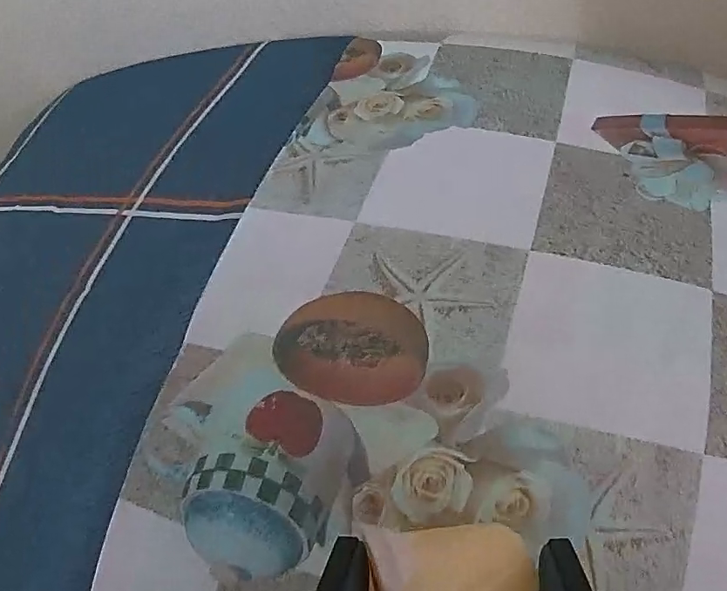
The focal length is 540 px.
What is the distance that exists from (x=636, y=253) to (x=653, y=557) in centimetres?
10.4

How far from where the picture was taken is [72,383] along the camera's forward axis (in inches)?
7.91

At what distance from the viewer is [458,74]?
0.246 meters

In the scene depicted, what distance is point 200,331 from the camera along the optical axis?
195 mm

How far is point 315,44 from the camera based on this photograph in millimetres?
298

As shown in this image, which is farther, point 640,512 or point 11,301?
point 11,301

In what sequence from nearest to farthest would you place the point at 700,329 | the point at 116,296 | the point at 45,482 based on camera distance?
the point at 700,329 < the point at 45,482 < the point at 116,296

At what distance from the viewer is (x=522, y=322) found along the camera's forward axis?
16.6cm

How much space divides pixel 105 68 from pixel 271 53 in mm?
171

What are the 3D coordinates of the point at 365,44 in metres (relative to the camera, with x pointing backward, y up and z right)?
(-0.274, 0.139, -0.004)

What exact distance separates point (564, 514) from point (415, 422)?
52 mm

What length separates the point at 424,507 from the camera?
14.1 centimetres

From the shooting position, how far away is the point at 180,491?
0.162 m

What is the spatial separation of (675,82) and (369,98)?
0.150 m

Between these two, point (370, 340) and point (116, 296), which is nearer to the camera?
point (370, 340)

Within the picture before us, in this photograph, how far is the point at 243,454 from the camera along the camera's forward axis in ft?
0.536

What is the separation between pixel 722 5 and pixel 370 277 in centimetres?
21.9

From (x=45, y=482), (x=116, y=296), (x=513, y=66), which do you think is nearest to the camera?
(x=45, y=482)

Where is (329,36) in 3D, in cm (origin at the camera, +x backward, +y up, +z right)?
(-30.1, 16.0, -2.5)

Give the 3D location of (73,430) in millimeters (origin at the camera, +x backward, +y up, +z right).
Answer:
(-188, -46, -118)

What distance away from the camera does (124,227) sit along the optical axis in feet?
0.807

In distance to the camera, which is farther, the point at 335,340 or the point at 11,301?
the point at 11,301

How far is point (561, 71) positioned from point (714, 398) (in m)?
0.174
